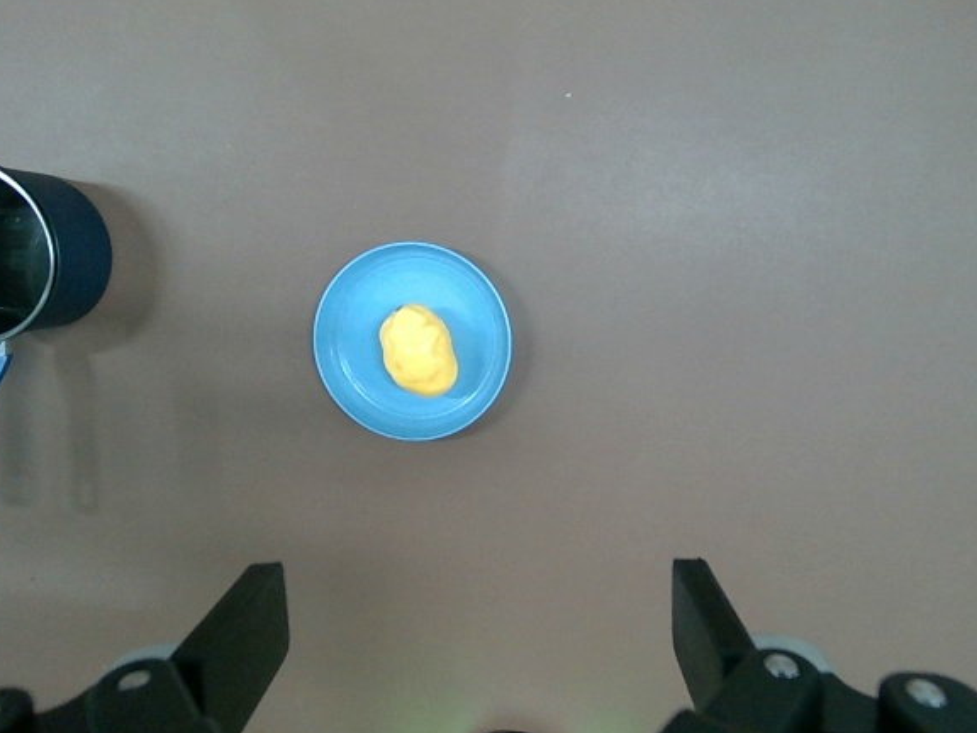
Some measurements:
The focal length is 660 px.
- From a fixed spot the same distance from both, which of the blue plate at (392,275) or the yellow potato would need more zoom to fill the frame?
1) the yellow potato
2) the blue plate
- 1
- For the sentence 'the yellow potato is ___ than the blue plate at (392,275)', which word would give a wrong statement, smaller or bigger?
1) smaller
2) bigger
- 2
